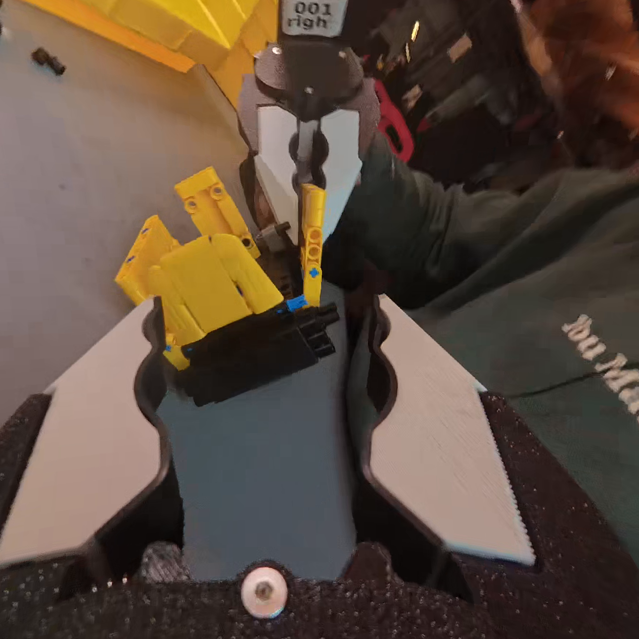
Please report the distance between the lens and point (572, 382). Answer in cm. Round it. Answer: Roughly 27cm.
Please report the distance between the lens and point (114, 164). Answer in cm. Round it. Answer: Roughly 25cm.
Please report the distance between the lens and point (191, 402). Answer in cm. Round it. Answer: Roughly 20cm.
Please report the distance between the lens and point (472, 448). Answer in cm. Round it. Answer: Roughly 8cm.
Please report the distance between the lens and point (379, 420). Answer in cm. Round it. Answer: Roughly 10cm.
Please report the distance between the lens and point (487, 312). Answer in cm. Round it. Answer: Roughly 35cm.
